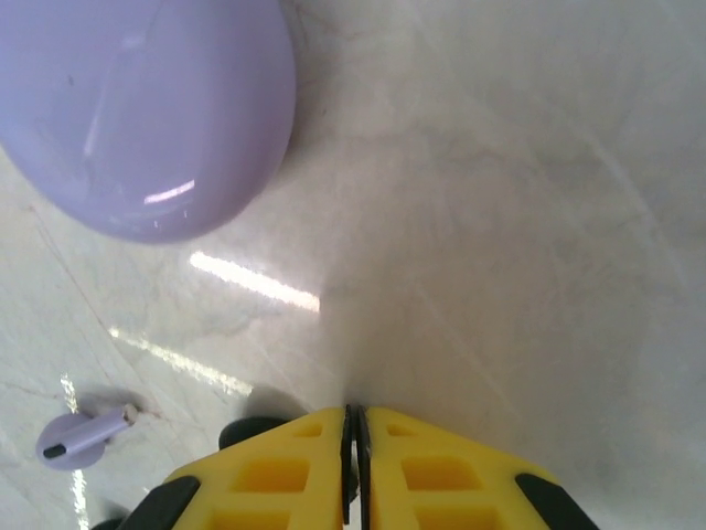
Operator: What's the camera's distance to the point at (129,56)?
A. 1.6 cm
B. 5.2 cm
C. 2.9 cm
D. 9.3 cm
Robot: B
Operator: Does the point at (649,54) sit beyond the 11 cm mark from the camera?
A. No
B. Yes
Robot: A
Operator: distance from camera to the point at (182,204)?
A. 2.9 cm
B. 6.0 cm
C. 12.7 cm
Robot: B
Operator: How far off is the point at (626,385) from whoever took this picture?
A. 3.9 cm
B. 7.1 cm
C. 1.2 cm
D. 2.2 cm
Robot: B
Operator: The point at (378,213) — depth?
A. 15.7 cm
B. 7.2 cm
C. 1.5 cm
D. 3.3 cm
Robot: B
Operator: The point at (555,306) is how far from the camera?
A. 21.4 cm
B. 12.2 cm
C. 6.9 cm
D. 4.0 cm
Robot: C
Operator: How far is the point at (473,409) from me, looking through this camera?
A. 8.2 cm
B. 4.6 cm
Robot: A
